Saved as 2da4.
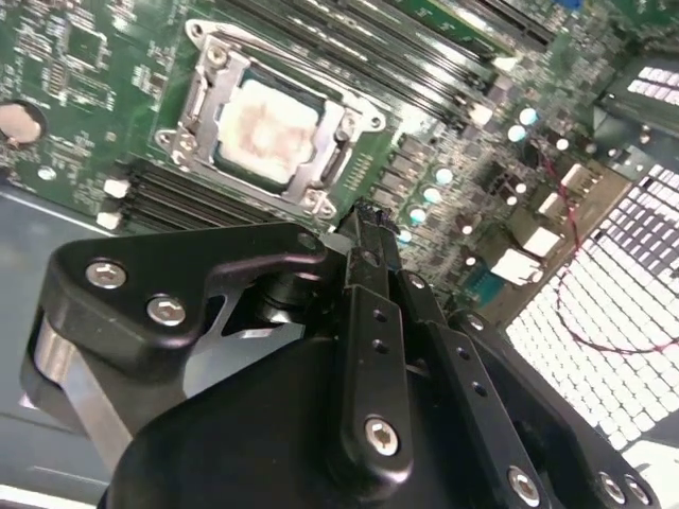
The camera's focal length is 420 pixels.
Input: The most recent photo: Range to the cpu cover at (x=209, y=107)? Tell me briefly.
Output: Approximately 20.2cm.
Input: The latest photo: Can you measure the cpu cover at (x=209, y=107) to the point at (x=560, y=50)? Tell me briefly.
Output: I'd say 17.0cm.
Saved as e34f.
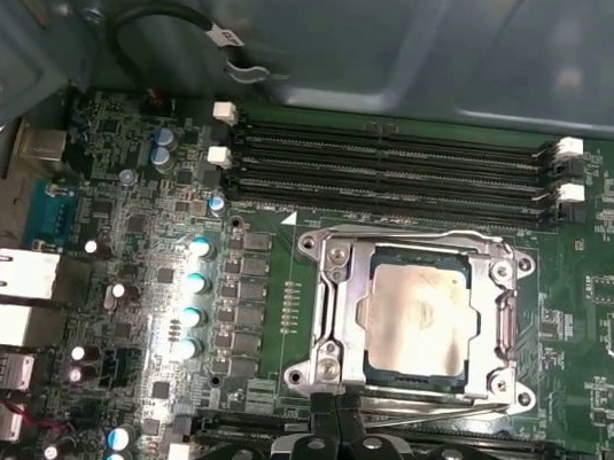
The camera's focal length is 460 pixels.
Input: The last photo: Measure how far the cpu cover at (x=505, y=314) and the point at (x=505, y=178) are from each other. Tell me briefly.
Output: Close to 6.0cm.
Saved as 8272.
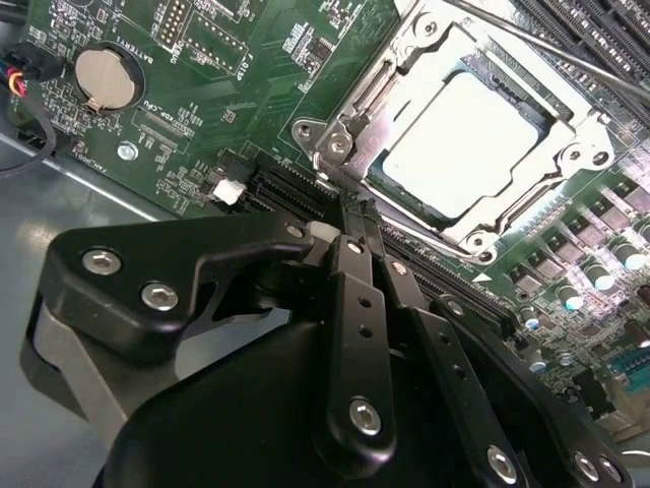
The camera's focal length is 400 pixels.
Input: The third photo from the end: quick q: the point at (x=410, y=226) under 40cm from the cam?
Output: Yep
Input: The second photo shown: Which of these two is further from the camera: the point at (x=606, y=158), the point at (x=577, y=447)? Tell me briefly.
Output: the point at (x=606, y=158)
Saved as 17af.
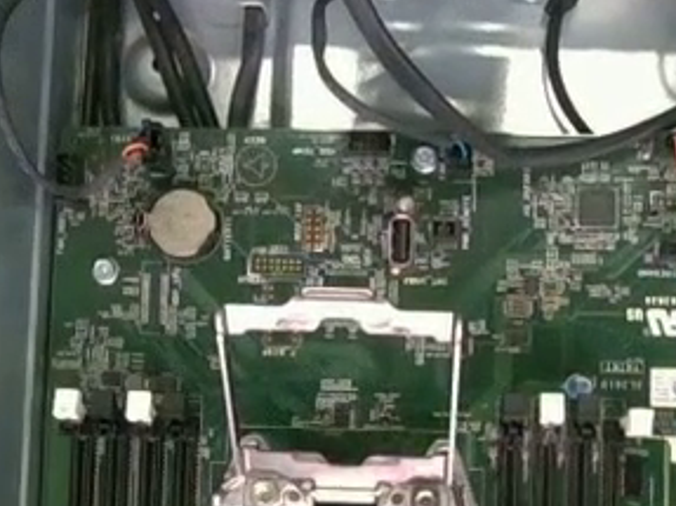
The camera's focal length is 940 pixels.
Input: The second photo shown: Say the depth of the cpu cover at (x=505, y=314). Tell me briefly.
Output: It's about 18.6cm away.
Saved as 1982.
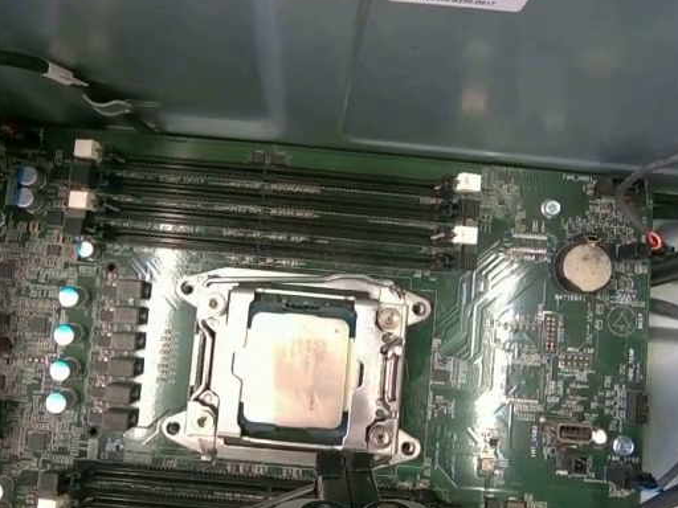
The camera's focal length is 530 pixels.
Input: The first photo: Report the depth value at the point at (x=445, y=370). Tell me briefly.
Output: Roughly 8.5cm from the viewpoint.
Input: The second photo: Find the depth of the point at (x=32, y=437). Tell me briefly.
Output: The point at (x=32, y=437) sits about 16.8cm away.
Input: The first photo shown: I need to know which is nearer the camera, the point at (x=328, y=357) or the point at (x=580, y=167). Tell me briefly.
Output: Pretty sure it's the point at (x=328, y=357).
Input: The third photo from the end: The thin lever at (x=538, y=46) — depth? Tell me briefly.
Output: That's 12.6cm.
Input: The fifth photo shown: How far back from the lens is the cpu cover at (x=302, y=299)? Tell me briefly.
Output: 21.1cm.
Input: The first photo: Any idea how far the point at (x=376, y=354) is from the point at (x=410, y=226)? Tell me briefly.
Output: Straight line: 17.3cm.
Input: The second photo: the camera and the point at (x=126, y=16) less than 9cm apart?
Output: Nope
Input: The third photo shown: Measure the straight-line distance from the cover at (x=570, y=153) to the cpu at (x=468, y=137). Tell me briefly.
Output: That's roughly 3.7cm.
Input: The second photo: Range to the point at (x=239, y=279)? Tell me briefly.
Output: Roughly 19.0cm.
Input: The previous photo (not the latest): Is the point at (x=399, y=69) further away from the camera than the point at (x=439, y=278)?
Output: Nope
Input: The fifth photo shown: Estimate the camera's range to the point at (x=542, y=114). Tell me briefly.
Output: It's 17.8cm away.
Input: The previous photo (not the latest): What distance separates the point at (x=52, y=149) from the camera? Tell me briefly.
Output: Close to 28.8cm.
